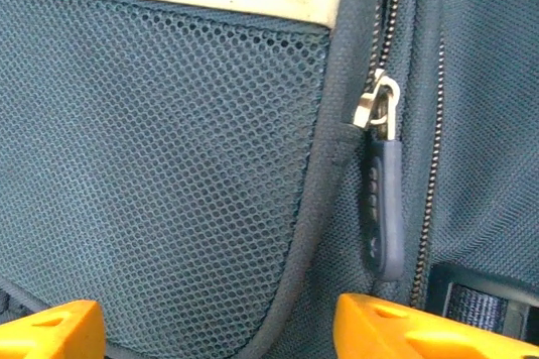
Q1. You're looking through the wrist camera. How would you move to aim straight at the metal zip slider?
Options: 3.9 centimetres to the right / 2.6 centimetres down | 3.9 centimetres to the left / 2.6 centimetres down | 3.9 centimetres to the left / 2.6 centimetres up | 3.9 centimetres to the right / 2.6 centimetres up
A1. 3.9 centimetres to the right / 2.6 centimetres up

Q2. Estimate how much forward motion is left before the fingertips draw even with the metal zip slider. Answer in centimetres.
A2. 1.1 centimetres.

